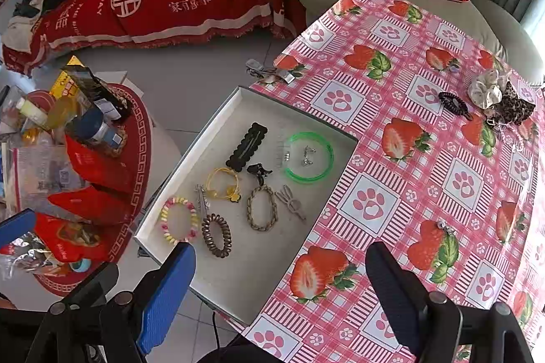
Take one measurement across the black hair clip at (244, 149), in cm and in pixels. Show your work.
True span: about 8.0 cm
Edge pixels: (232, 168), (262, 125)
Span in pixels = sqrt((262 - 232)^2 + (168 - 125)^2) = 52 px
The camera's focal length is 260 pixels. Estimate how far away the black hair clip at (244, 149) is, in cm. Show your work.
Depth = focal length * true span / span in pixels = 260 * 8.0 / 52 = 40.0 cm
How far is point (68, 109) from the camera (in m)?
0.522
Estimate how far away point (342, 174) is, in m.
0.329
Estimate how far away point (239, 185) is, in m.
0.365
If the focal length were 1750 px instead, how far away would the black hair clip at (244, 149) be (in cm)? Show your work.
Depth = focal length * true span / span in pixels = 1750 * 8.0 / 52 = 269.2 cm
